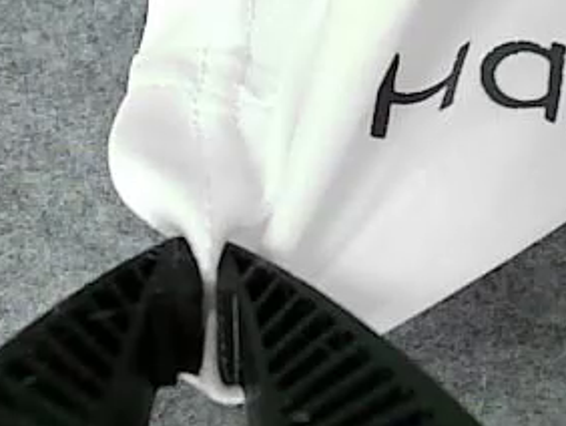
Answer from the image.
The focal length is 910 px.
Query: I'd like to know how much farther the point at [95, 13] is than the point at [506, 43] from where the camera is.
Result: approximately 0.038 metres
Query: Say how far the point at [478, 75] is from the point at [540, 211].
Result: approximately 0.031 metres
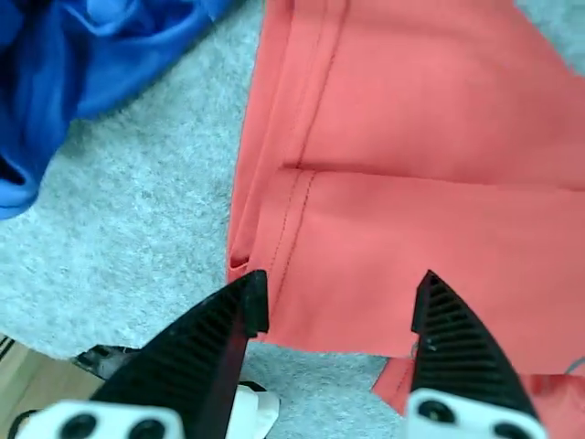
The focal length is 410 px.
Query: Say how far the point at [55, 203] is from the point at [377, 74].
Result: approximately 0.159 metres
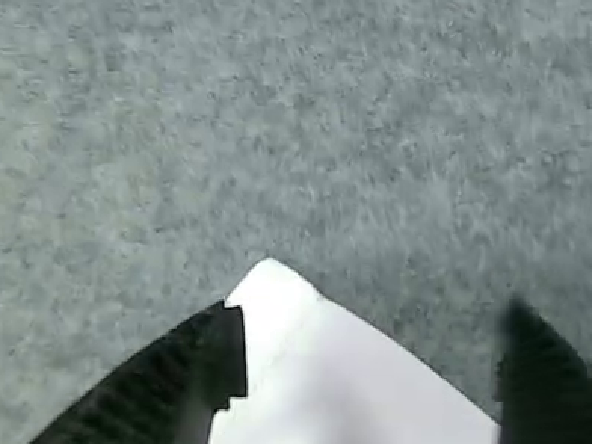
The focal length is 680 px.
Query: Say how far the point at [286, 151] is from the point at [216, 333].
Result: approximately 0.051 metres
